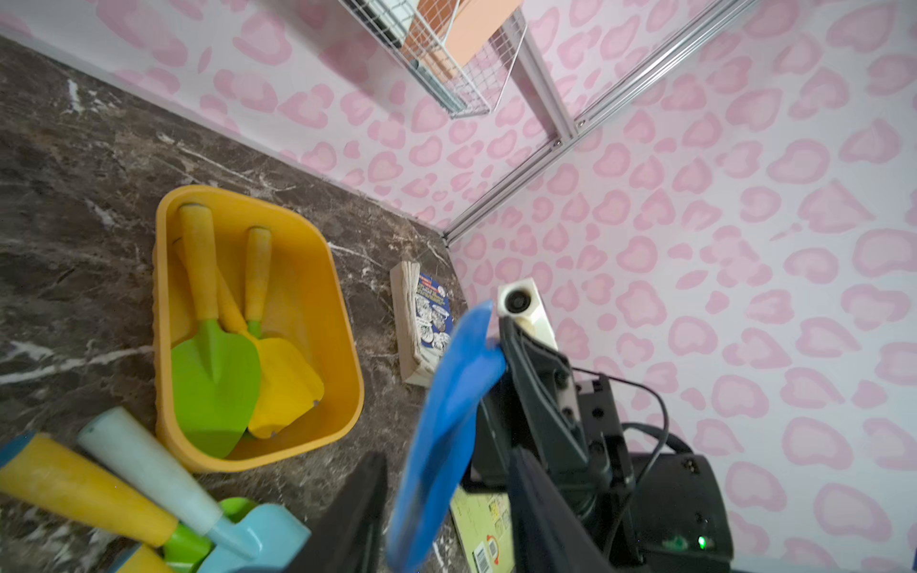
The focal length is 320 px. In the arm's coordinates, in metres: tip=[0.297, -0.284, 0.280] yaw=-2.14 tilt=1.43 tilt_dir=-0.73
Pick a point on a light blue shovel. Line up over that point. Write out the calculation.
Light blue shovel: at (259, 542)
Going straight down, the gripper lands: below the picture
Offset right in the picture ≈ 0.058 m
Offset up in the picture ≈ 0.034 m
Picture right, in the arm's axes = (cos(yaw), sin(yaw)) = (cos(-2.14), sin(-2.14)) = (-0.539, -0.842)
Picture up, in the arm's axes = (-sin(yaw), cos(yaw)) = (0.842, -0.539)
Move = offset right * picture right + offset up * picture up = 0.058 * (-0.539, -0.842) + 0.034 * (0.842, -0.539) = (-0.003, -0.067) m
New position = tip + move = (0.297, -0.284) + (-0.003, -0.067) = (0.294, -0.351) m
Distance to move = sqrt((-0.003)^2 + (-0.067)^2) = 0.067 m
Lined up already (within 0.02 m)? 0.067 >= 0.02, so no
